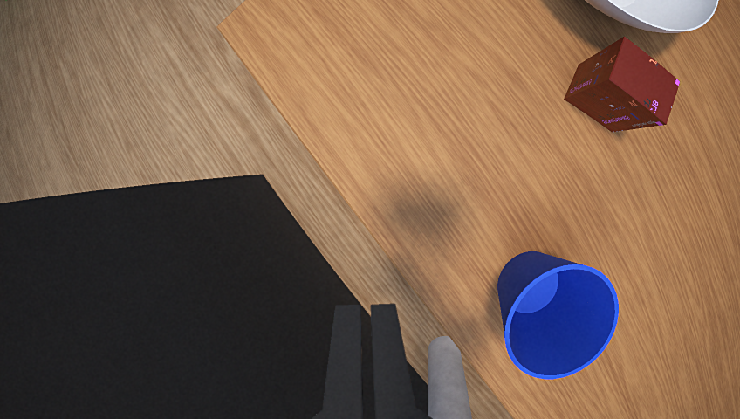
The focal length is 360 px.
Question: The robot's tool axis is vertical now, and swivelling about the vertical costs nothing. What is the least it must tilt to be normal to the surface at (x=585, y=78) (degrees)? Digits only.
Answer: 90

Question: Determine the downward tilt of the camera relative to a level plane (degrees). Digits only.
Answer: 79

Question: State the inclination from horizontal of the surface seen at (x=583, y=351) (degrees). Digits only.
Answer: 82

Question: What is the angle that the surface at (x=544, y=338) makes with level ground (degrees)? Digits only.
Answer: 81

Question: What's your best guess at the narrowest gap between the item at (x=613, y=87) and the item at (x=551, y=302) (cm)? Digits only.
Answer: 11.1

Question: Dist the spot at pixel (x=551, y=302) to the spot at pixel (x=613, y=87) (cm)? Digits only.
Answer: 18.5

